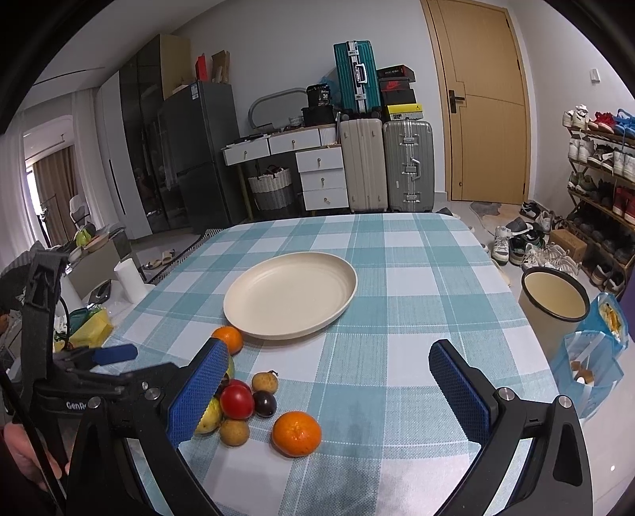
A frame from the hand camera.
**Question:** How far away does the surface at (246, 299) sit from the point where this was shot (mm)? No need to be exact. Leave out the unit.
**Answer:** 378

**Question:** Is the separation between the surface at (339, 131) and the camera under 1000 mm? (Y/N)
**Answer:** N.

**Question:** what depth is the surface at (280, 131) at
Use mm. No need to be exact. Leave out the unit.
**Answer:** 2062

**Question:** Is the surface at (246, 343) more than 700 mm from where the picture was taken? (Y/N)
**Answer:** N.

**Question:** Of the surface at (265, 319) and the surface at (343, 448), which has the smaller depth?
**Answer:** surface at (343, 448)

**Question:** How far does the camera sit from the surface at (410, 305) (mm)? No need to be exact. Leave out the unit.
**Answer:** 332

